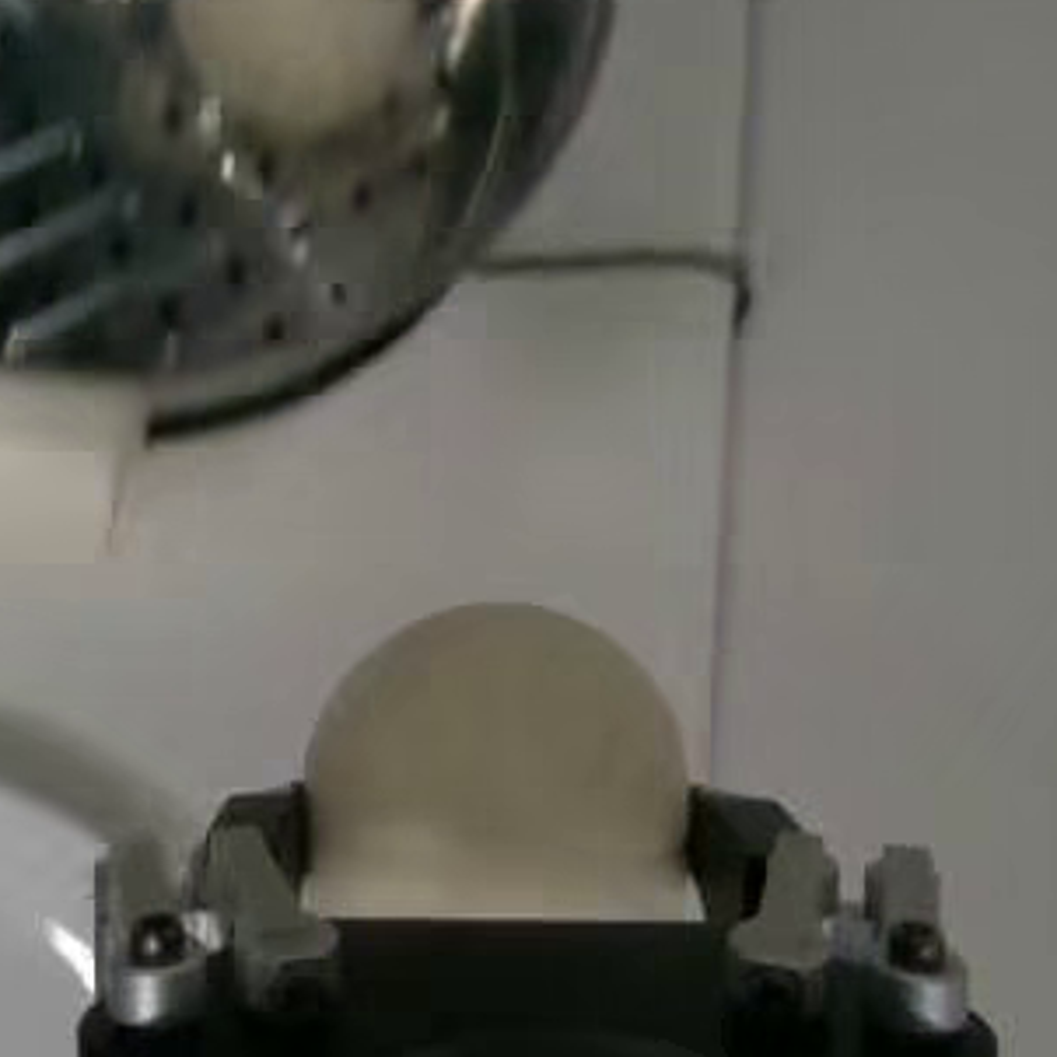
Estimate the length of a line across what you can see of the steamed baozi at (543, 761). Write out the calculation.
Physical size ~ 7.4 cm
Edges: (306, 761), (684, 761)
Size in the image = 684 - 306 = 378 px
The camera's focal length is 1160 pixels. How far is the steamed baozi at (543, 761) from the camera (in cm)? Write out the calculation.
Depth = focal length * physical size / size in the image = 1160 * 7.4 / 378 = 22.7 cm
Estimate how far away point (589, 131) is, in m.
0.57
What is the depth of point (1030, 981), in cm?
58.7
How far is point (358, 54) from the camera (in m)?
0.34
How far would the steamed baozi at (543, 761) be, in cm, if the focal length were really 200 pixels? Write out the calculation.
Depth = focal length * physical size / size in the image = 200 * 7.4 / 378 = 3.9 cm
